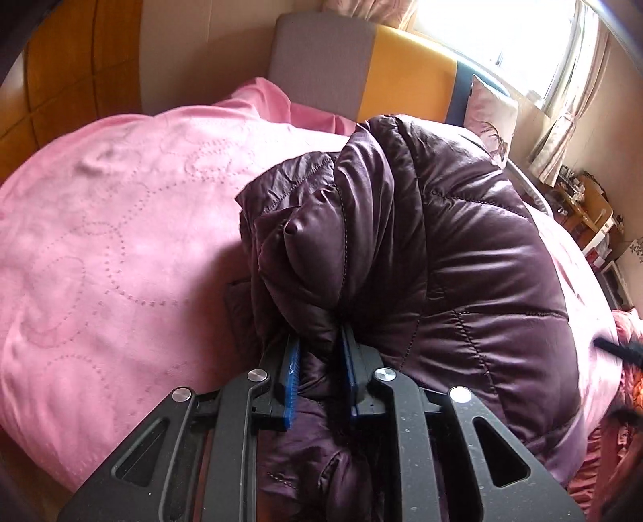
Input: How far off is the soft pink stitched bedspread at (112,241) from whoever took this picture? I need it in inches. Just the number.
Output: 7.1
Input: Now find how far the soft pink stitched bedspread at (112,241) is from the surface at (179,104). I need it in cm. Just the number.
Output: 128.4
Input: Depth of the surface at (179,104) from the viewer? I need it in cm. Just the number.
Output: 95.3
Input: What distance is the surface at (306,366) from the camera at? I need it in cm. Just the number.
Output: 11.2
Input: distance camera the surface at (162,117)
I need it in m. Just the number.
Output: 0.341
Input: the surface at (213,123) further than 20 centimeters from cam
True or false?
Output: True.
